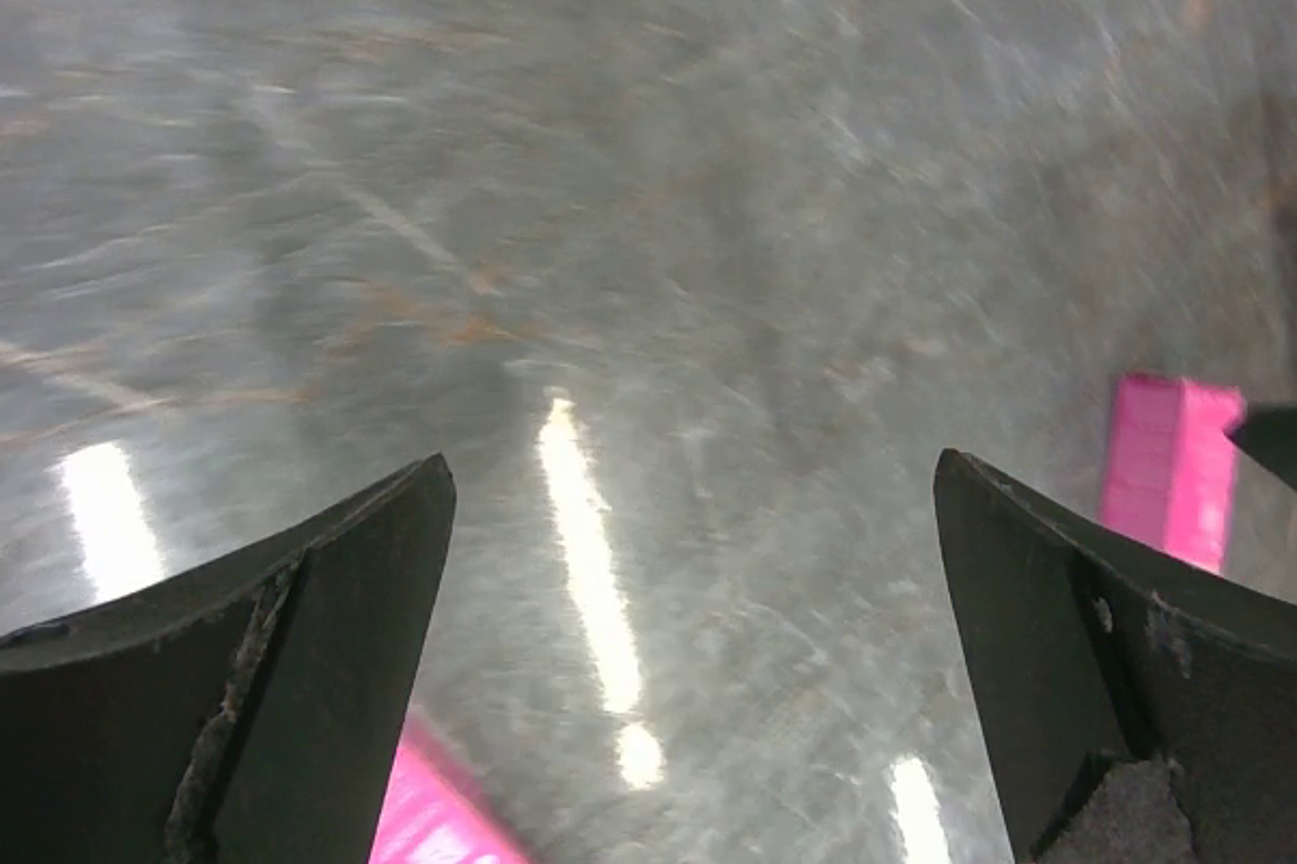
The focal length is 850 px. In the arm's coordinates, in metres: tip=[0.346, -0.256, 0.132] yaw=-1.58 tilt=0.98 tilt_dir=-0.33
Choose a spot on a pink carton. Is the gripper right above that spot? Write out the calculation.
Pink carton: pixel (1170, 466)
Going straight down, the gripper lands at: (531, 443)
Offset right in the image ≈ 0.251 m
Offset up in the image ≈ -0.015 m
Image right, in the arm's axes = (cos(yaw), sin(yaw)) = (cos(-1.58), sin(-1.58)) = (-0.009, -1.000)
Image up, in the arm's axes = (-sin(yaw), cos(yaw)) = (1.000, -0.009)
Move = offset right × image right + offset up × image up = 0.251 × (-0.009, -1.000) + (-0.015) × (1.000, -0.009) = (-0.017, -0.251) m
New position = tip + move = (0.346, -0.256) + (-0.017, -0.251) = (0.329, -0.507) m
Length of the move = √((-0.017)² + (-0.251)²) = 0.252 m
Lined up (within 0.02 m)? 0.252 ≥ 0.02, so no
